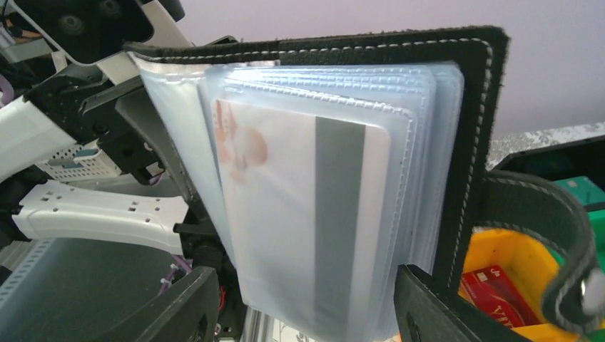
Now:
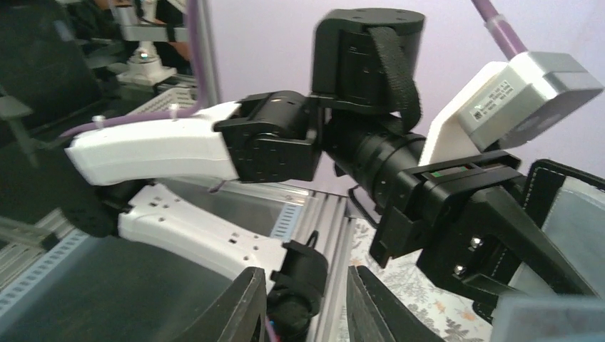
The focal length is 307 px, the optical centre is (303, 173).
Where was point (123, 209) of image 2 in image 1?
[12, 210]
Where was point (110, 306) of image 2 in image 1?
[67, 312]
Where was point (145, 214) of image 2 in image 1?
[37, 209]
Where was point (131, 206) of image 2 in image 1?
[21, 206]
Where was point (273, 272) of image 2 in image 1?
[176, 225]
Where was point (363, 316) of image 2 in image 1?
on the gripper
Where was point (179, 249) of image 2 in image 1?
[84, 231]
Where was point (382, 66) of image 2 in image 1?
out of view
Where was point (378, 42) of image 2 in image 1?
out of view
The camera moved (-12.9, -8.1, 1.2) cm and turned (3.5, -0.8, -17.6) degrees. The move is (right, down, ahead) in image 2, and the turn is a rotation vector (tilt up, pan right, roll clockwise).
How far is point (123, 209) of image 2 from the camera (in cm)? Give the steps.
In image 1: (12, 210)
Lens distortion: small
Corrected for the turn = (12, 210) rotated by (-3.5, 0.8, 17.6) degrees = (19, 140)
Parallax in x = 19 − 123 = -104 px
Pixels from centre = 19 − 303 = -284 px
Depth = (focal length × move right − pixels from centre × move ahead) / parallax = (307 × (-12.9) − (-284) × 1.2) / (-104) = (-3960.3 − (-340.8)) / (-104) = -3619.5 / (-104) = 34.8 cm
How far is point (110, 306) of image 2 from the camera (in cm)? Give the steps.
In image 1: (67, 312)
Lens distortion: small
Corrected for the turn = (67, 312) rotated by (-3.5, 0.8, 17.6) degrees = (35, 254)
Parallax in x = 35 − 110 = -75 px
Pixels from centre = 35 − 303 = -268 px
Depth = (focal length × move right − pixels from centre × move ahead) / parallax = (307 × (-12.9) − (-268) × 1.2) / (-75) = (-3960.3 − (-321.6)) / (-75) = -3638.7 / (-75) = 48.5 cm
